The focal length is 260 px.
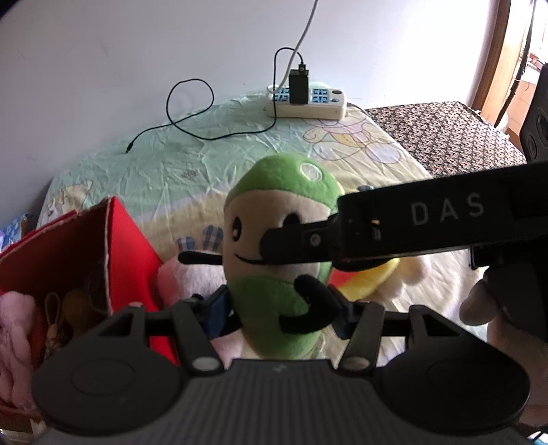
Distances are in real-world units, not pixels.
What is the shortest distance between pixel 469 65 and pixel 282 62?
2.381ft

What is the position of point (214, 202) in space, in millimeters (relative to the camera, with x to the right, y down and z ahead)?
(-104, -55, 351)

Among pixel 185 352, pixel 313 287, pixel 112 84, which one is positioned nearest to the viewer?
pixel 185 352

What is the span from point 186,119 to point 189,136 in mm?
69

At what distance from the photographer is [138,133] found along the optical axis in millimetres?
468

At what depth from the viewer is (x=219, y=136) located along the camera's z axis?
43.9cm

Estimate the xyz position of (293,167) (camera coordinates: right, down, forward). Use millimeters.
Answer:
(3, -46, 158)

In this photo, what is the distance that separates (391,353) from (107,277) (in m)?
0.267

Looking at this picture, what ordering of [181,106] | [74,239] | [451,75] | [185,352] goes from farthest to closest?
[451,75] > [181,106] > [74,239] > [185,352]

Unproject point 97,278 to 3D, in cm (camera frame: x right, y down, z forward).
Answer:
(-21.0, 4.1, 22.7)

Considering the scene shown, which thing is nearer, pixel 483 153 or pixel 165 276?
pixel 165 276

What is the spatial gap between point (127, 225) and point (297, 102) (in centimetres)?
36.2

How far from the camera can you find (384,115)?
2.116 ft

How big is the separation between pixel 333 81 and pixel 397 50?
22.4 centimetres

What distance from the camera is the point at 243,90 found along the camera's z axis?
510 millimetres

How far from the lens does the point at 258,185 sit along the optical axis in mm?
151

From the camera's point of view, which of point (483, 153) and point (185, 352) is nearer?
point (185, 352)

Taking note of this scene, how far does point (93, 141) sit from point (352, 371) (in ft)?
2.105

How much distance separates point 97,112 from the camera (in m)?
0.388

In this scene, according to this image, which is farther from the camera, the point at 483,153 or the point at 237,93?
the point at 483,153

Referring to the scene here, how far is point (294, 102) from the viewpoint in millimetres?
431

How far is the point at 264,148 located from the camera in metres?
0.412

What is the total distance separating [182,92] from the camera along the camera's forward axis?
1.495 ft
